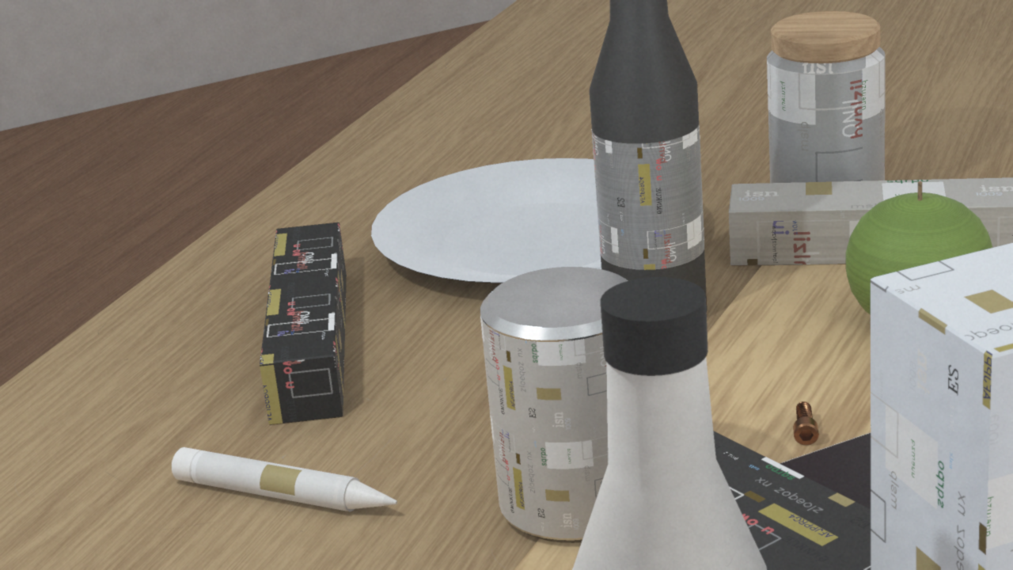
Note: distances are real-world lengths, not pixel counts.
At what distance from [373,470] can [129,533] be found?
124 mm

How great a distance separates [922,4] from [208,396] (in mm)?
855

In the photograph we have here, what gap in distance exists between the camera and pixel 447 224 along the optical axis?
1.18 m

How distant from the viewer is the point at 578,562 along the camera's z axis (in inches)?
21.20

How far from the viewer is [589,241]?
3.723 ft

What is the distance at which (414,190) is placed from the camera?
3.942 feet

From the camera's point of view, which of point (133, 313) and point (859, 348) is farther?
point (133, 313)

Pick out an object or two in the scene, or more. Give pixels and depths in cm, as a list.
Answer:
- bolt (805, 425): 87.5 cm
- jar (826, 99): 109.5 cm

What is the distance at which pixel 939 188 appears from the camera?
3.536ft

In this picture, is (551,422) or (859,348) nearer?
(551,422)

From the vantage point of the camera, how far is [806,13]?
1.14 m

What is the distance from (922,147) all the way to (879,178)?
0.433 feet

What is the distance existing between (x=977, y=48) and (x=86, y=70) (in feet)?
8.36

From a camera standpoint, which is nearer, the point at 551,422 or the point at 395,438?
the point at 551,422

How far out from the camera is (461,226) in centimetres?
117.7

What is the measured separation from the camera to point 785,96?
1109 millimetres

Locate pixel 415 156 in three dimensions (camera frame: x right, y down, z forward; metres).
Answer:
(-0.068, -0.096, 1.323)

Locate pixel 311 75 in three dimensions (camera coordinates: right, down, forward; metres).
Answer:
(-0.416, -0.446, 3.780)
